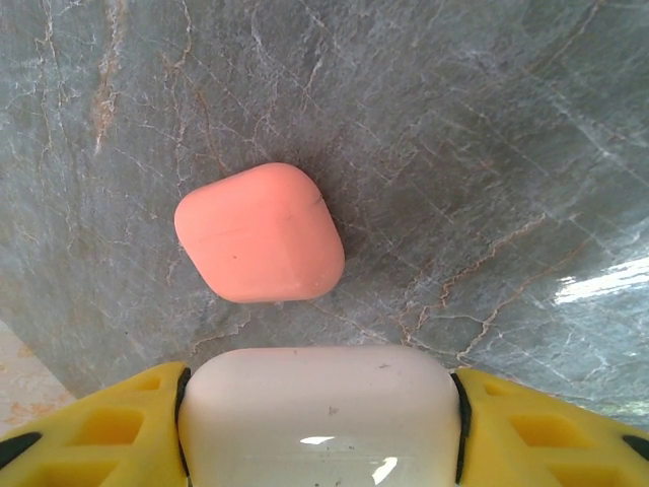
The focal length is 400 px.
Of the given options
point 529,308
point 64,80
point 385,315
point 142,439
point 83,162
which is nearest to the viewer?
point 142,439

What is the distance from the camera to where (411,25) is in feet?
0.289

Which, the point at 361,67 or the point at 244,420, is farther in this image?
the point at 361,67

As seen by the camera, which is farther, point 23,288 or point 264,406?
point 23,288

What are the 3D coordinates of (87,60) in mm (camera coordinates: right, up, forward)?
(-89, 67, 145)

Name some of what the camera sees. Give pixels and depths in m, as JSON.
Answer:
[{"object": "coral case", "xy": [259, 234], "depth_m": 0.116}]

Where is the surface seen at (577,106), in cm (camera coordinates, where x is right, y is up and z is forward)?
(5.1, 2.8, 8.1)

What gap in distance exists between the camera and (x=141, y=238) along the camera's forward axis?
0.190 metres

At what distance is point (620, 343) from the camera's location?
101 millimetres

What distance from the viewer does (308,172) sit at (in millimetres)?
122

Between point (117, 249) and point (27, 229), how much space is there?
0.316 ft

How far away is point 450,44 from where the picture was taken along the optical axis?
0.086 m

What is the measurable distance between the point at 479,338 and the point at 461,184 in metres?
0.051

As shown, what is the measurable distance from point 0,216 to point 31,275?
5.3 cm

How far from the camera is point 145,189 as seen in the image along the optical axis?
0.552 ft

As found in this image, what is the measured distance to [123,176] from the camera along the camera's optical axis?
6.75 inches

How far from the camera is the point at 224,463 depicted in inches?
2.95
